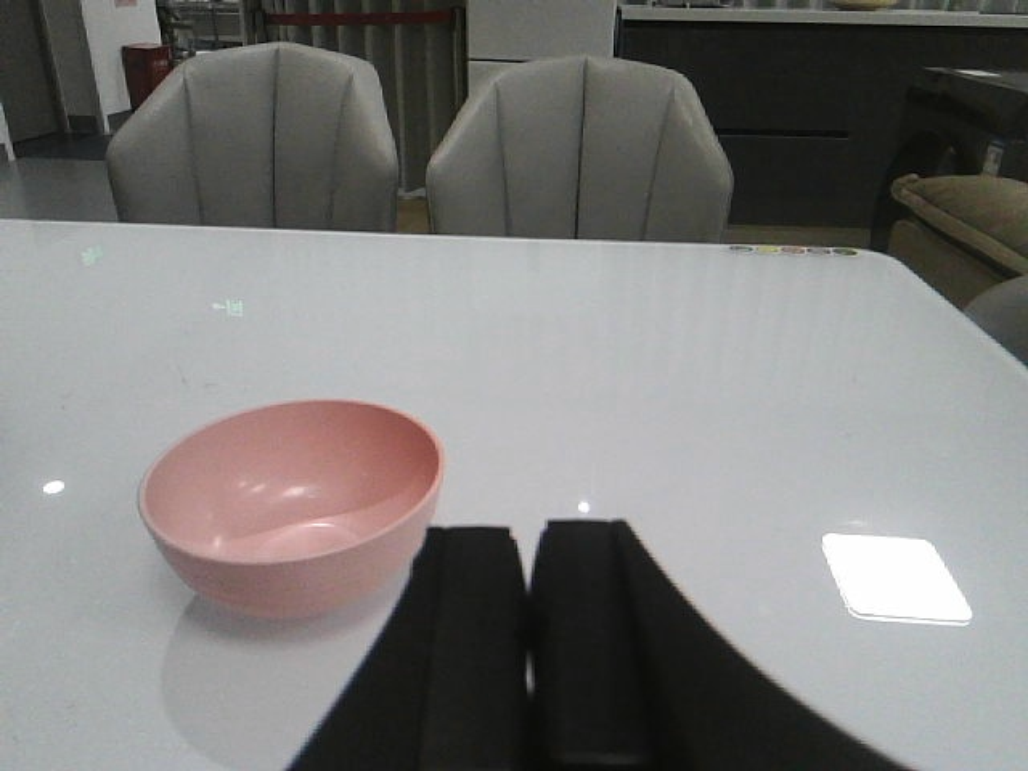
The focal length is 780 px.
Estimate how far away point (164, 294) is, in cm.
73.3
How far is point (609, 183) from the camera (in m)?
1.23
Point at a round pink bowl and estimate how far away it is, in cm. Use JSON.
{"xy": [291, 506], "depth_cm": 41.3}
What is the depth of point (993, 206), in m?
1.27
